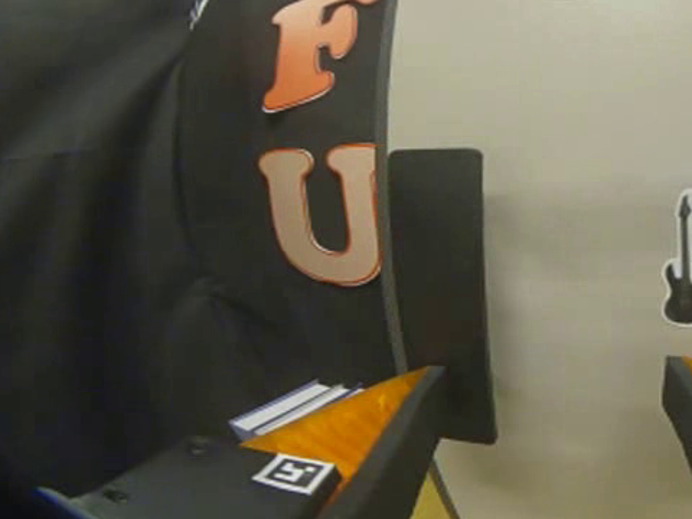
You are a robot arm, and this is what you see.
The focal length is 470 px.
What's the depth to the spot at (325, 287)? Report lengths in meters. From the viewpoint of this photo, the spot at (325, 287) is 0.936 meters away.
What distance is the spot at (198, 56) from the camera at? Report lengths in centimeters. The spot at (198, 56) lies at roughly 111.3 centimeters from the camera.
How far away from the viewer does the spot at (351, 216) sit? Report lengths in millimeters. The spot at (351, 216) lies at roughly 879 millimeters from the camera.
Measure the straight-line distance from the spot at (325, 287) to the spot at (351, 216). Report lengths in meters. In the real scene, the spot at (325, 287) and the spot at (351, 216) are separated by 0.169 meters, point to point.
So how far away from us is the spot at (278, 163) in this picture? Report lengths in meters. In this image, the depth of the spot at (278, 163) is roughly 0.968 meters.
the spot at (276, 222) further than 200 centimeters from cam No
